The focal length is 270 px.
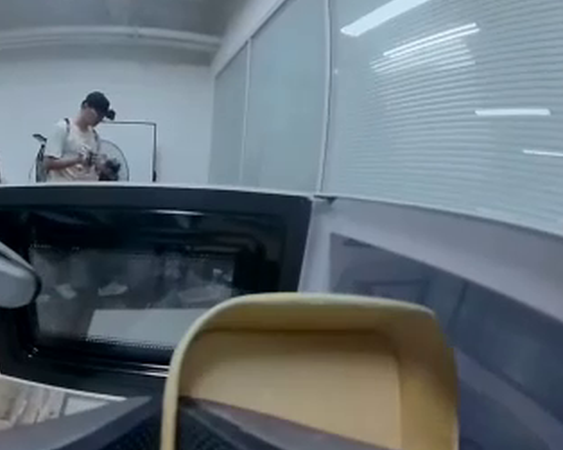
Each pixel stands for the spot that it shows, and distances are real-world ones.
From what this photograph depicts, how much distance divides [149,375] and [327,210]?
245 mm

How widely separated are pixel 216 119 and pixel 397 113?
2.51 metres

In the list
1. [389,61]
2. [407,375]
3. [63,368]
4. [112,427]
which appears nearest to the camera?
[112,427]

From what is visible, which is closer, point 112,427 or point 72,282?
point 112,427

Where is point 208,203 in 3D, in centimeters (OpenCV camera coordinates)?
(-5.9, -1.9, 22.2)

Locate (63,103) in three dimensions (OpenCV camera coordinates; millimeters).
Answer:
(-2378, -1569, 2373)

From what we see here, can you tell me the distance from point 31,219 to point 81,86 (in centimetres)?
347.8

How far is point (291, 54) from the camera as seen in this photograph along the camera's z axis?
1760 millimetres

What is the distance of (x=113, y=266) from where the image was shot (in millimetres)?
220

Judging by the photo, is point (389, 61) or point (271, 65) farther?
point (271, 65)

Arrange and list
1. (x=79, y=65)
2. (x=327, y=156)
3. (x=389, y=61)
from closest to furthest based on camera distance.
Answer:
(x=389, y=61) < (x=327, y=156) < (x=79, y=65)

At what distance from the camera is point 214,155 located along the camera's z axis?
3.15 metres

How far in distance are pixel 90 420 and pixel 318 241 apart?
0.718 feet

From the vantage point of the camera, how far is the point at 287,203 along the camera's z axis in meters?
0.24

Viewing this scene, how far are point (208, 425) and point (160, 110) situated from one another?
354.9 cm

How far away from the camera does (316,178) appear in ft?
5.02

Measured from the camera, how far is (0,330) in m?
0.17

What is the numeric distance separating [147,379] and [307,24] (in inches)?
78.37

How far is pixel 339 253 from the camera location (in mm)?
255

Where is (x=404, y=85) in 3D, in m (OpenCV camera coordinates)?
(0.502, -0.538, 1.060)

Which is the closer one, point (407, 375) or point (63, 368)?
point (407, 375)

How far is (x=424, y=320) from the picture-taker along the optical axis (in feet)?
0.52

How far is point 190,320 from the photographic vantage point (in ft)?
0.83
